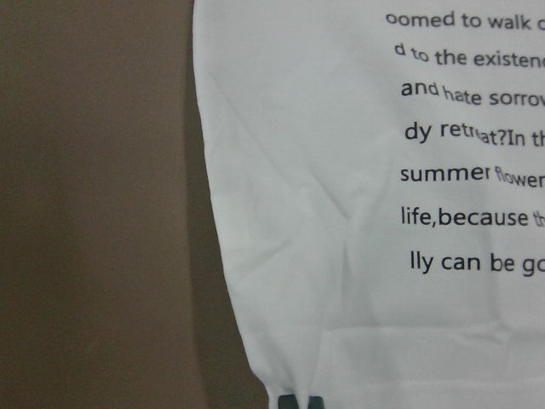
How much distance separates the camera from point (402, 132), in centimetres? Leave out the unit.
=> 21.2
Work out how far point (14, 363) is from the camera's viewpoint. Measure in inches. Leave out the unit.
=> 7.6
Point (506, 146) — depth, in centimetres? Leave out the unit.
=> 21.2
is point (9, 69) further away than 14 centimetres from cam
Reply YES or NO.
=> YES
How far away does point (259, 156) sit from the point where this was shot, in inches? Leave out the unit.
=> 8.3
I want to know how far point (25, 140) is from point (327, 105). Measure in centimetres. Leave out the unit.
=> 16.2
